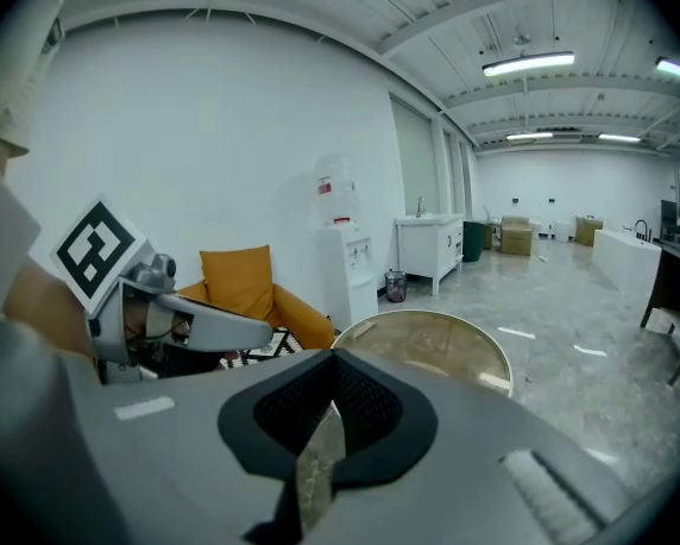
From the lens, the spot at pixel (322, 121) is about 116 cm away.
In this photo, of the spot at pixel (337, 312) and the spot at pixel (184, 187), the one closer to the camera is the spot at pixel (184, 187).
The spot at pixel (337, 313) is at a depth of 133 cm.
Ranking the spot at pixel (429, 145) and the spot at pixel (455, 208) by depth, the farther comes out as the spot at pixel (455, 208).
Measured in 3D, the distance from the spot at pixel (455, 208) to the spot at pixel (360, 194) is 324 cm.
Seen from the camera, the spot at pixel (360, 194) lies at a depth of 152 cm.
